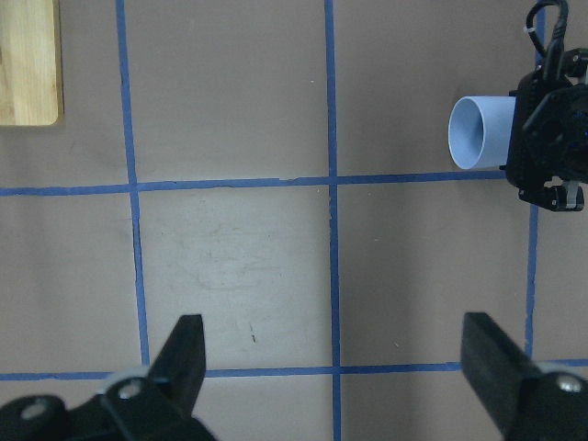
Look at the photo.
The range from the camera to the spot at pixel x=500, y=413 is 4.6 inches.
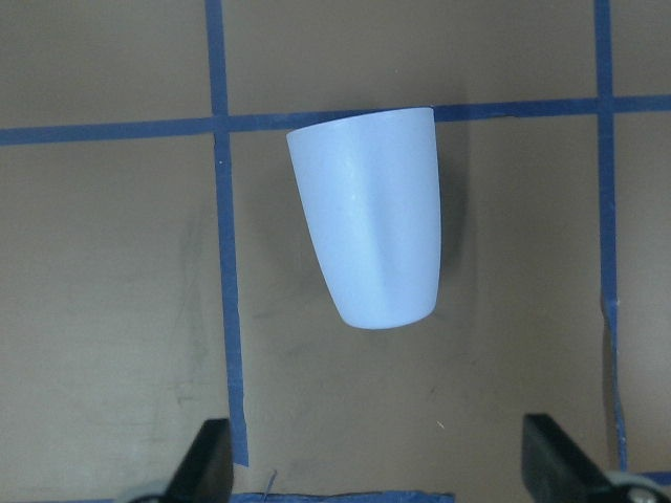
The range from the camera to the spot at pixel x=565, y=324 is 12.1 inches.
